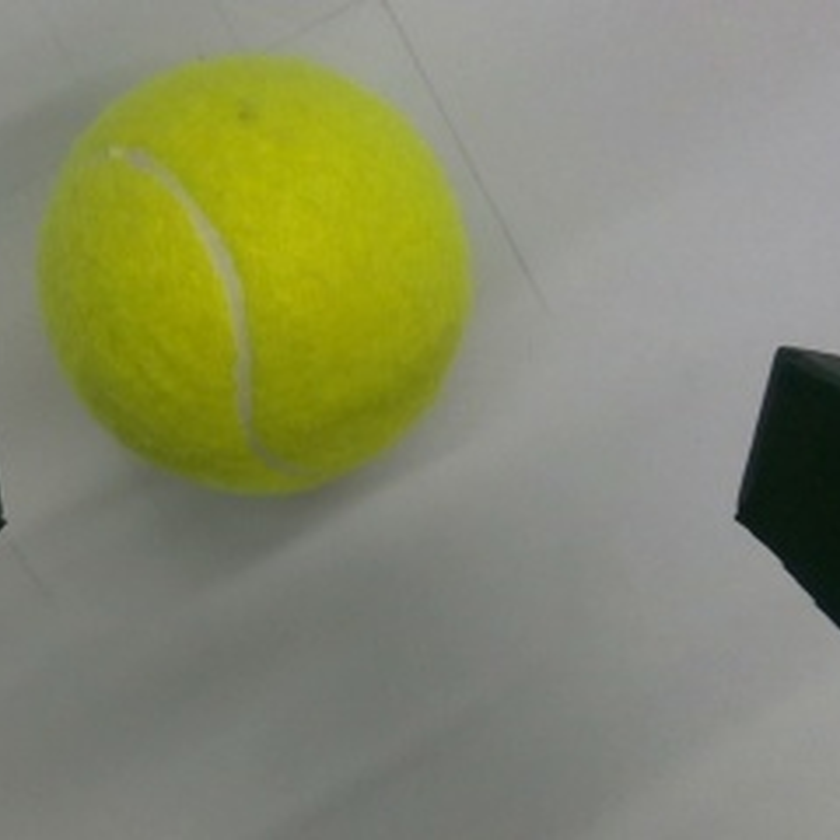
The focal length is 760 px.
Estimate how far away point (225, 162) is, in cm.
9.2
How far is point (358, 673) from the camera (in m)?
0.167
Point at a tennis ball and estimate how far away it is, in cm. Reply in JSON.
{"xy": [253, 271], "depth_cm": 9.1}
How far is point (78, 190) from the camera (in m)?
0.098
